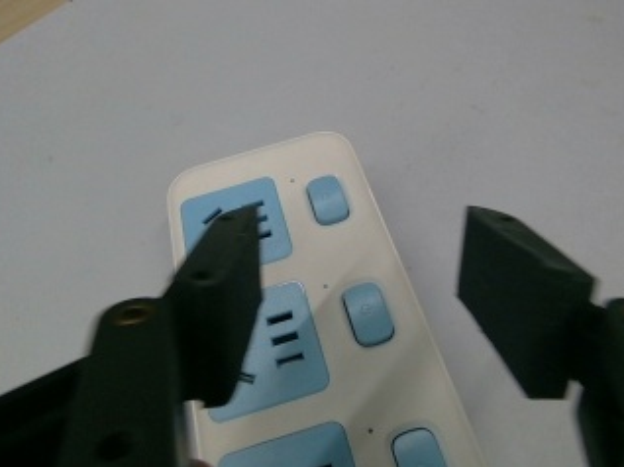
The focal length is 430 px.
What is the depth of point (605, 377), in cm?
6.7
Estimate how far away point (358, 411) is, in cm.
11.3
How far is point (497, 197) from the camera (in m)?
0.17
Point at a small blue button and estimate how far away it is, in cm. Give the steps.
Location: (369, 318)
Endpoints: (358, 285), (378, 342)
Span in pixels = sqrt((378 - 358)^2 + (342 - 285)^2) = 60 px
Physical span ≈ 1.8 cm
Depth = focal length * physical span / span in pixels = 430 * 1.8 / 60 = 12.9 cm
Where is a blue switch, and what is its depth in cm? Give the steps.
Location: (416, 450)
Endpoints: (393, 449), (438, 449)
Span in pixels = 438 - 393 = 45 px
Physical span ≈ 1.1 cm
Depth = focal length * physical span / span in pixels = 430 * 1.1 / 45 = 10.5 cm
